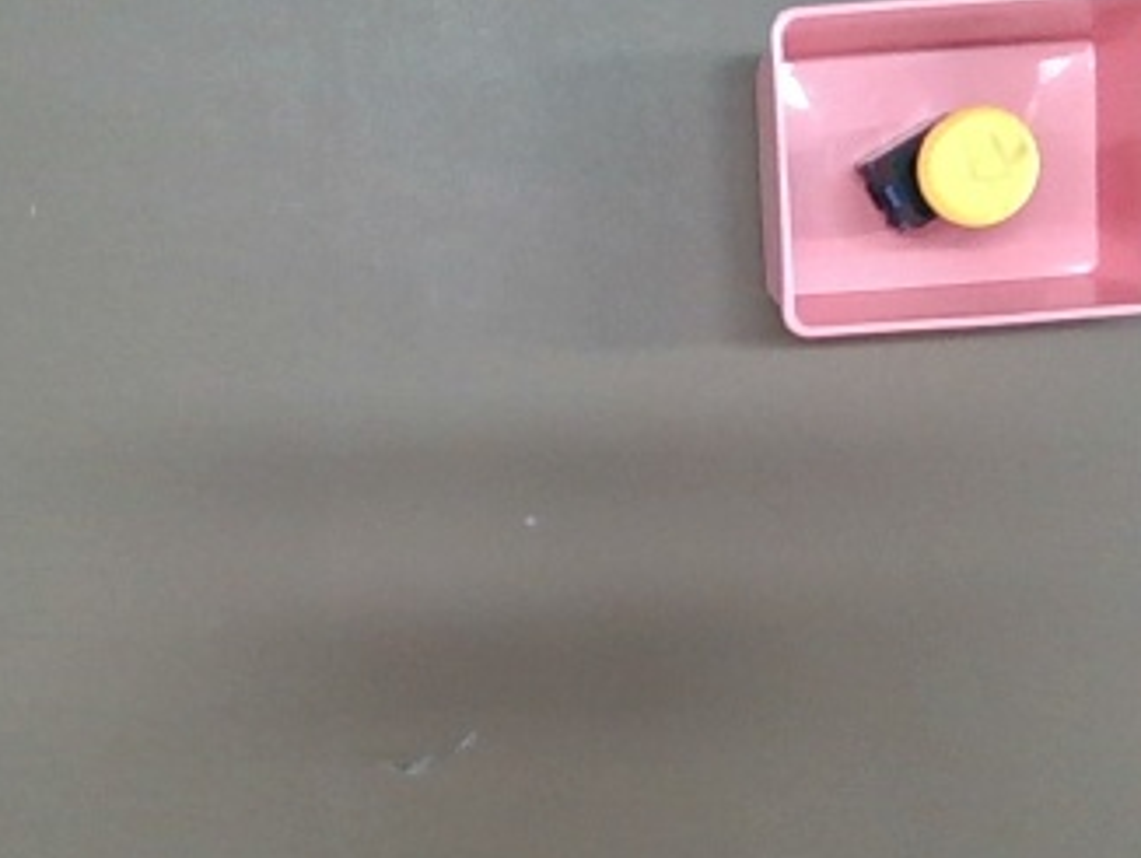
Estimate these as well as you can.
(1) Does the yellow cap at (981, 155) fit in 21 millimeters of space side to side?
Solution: no
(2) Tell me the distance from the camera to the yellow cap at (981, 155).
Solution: approx. 438 millimeters
